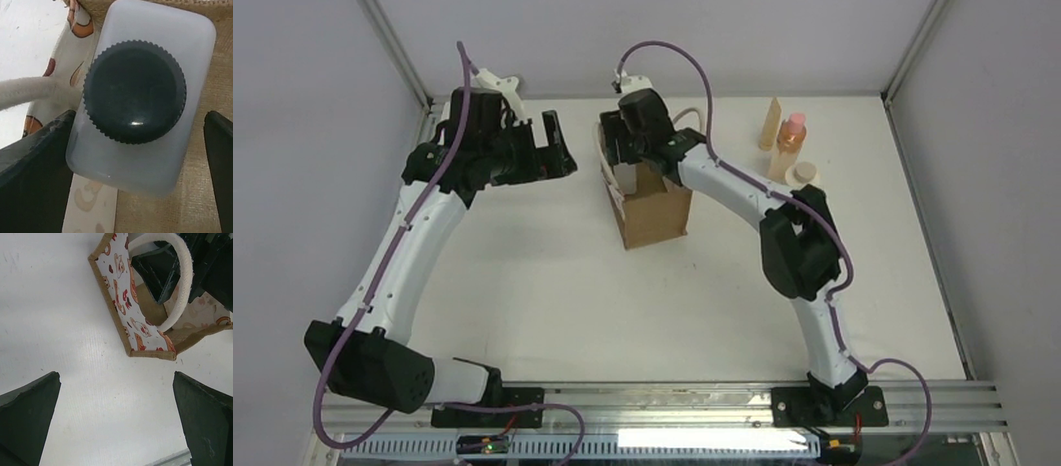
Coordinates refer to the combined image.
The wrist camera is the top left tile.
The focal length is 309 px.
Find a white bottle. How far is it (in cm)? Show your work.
Pixel: (195, 47)
Edges: (116, 187), (165, 6)
Span in pixels = sqrt((165 - 116)**2 + (187 - 6)**2) = 188 px
True span ~ 7.3 cm
Distance from the camera = focal length * true span / span in pixels = 309 * 7.3 / 188 = 12.0 cm
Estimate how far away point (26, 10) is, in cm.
30.5
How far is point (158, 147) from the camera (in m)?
0.115
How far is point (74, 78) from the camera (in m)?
0.141
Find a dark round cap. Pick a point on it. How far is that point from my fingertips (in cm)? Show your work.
Where the fingertips would meet: pixel (141, 117), depth ~ 14.9 cm
Dark round cap: pixel (134, 91), depth ~ 10.2 cm
Forward = object depth - fingertip depth = 10.2 - 14.9 = -4.7 cm
Right of the fingertips ~ -0.2 cm
Down from the fingertips ~ -1.4 cm
Total distance = sqrt(forward**2 + right**2 + down**2) = sqrt((-4.7)**2 + (-0.2)**2 + (-1.4)**2) = 4.9 cm
